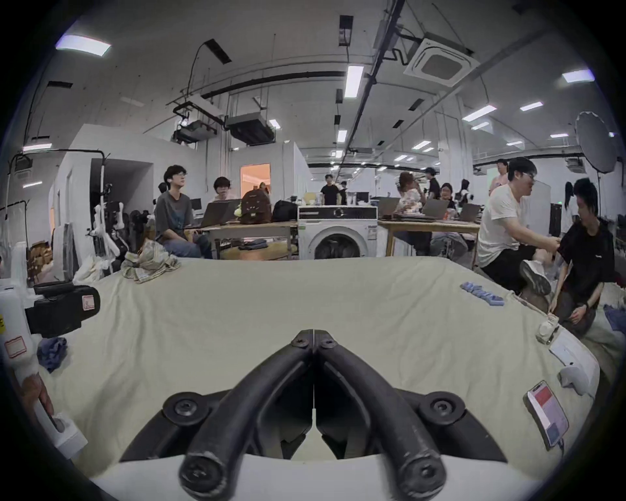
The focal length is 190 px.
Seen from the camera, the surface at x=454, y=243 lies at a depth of 202cm.
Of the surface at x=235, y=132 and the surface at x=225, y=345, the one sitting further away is the surface at x=235, y=132.
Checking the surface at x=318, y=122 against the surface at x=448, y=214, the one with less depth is the surface at x=448, y=214.
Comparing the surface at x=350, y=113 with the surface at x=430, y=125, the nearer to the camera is the surface at x=430, y=125.
